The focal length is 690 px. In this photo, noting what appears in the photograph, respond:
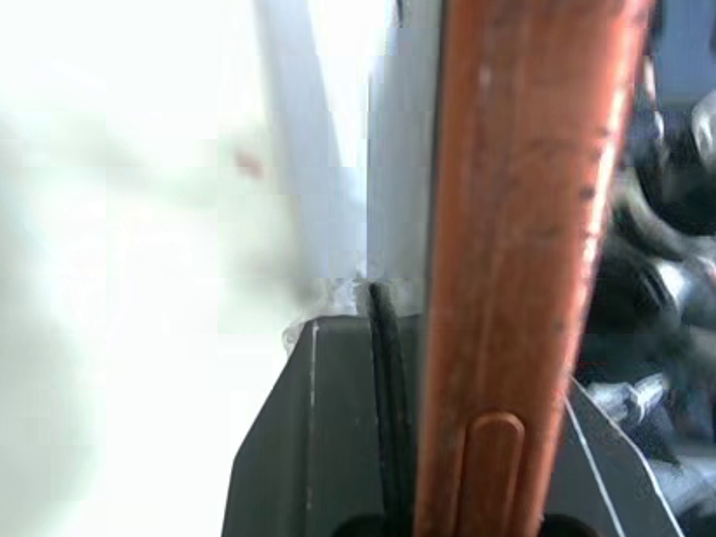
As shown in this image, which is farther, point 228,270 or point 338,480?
point 228,270

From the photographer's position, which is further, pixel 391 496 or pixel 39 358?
pixel 39 358

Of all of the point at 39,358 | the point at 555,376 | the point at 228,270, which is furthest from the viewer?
the point at 228,270

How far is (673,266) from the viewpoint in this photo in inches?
14.47

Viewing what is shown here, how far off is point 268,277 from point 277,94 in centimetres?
5.5

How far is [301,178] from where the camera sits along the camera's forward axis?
22.1 centimetres

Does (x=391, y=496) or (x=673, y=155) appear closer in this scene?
(x=391, y=496)

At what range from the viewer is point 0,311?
11.9 cm

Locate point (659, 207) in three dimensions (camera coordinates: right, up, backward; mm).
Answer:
(155, 32, -359)

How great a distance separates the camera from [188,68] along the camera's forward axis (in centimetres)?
17.0

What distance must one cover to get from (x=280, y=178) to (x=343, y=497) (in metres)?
0.158

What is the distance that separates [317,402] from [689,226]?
1.107ft

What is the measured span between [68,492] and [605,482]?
0.353ft

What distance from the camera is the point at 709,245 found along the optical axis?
0.361m

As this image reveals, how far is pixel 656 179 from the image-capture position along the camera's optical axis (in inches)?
14.12

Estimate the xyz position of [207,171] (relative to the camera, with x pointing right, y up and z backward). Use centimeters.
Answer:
(-3.9, 2.6, -17.8)

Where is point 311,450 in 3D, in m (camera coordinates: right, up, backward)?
(-0.004, -0.017, -0.065)

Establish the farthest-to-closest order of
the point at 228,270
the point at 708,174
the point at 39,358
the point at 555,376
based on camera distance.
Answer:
the point at 708,174 → the point at 228,270 → the point at 39,358 → the point at 555,376

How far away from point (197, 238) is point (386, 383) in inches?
4.51

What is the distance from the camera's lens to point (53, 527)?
12.9 centimetres

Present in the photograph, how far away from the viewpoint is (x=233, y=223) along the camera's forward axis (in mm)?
189

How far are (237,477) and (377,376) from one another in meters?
0.017

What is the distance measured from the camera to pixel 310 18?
0.710 feet
